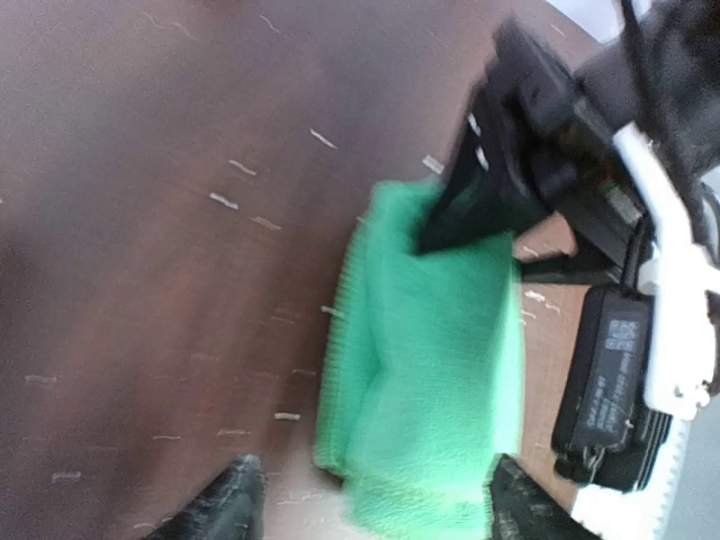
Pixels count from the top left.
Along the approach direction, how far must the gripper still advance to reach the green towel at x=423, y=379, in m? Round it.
about 0.05 metres
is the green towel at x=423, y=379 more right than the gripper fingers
yes
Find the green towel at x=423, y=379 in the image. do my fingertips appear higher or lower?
lower
